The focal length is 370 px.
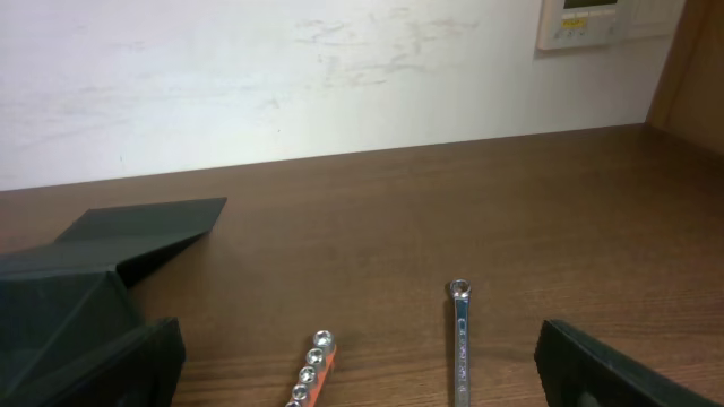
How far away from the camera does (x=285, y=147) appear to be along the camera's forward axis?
0.617m

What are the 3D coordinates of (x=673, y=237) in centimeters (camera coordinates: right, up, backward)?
(32.9, -3.7, -37.9)

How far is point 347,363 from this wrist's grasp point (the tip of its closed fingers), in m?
0.210

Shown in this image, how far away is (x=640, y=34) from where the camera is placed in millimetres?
558

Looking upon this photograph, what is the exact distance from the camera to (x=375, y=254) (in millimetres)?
393

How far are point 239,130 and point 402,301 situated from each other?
1.333ft

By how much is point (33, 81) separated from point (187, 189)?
0.263 metres

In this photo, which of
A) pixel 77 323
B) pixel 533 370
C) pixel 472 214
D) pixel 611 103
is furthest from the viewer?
pixel 611 103

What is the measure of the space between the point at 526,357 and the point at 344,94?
447 millimetres

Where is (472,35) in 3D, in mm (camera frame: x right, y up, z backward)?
(173, 253, -555)

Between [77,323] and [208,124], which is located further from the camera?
[208,124]

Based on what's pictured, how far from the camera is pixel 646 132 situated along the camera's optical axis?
0.613 meters

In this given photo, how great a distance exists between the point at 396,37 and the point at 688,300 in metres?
0.464

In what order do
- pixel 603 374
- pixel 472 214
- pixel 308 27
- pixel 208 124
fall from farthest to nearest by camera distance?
pixel 208 124
pixel 308 27
pixel 472 214
pixel 603 374

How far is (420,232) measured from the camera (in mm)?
423

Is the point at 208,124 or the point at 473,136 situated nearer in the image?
the point at 208,124

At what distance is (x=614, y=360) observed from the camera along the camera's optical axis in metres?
0.070

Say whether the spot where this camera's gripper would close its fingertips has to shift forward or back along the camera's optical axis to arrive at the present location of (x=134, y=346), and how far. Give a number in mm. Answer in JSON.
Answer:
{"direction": "back", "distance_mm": 19}

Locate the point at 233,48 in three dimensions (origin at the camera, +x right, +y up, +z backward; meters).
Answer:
(-0.182, 0.225, -0.532)

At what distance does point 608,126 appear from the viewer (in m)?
0.652

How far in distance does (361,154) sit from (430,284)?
32.5cm

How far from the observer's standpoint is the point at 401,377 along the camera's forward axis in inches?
10.67

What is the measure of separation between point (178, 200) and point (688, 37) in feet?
2.653

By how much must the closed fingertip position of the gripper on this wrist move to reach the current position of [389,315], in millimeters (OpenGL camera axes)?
(27, -65, -227)

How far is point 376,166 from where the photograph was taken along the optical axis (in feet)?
1.895

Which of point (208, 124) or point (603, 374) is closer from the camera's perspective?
point (603, 374)

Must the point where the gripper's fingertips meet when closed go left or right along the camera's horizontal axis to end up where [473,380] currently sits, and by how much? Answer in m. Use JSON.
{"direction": "right", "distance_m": 0.083}
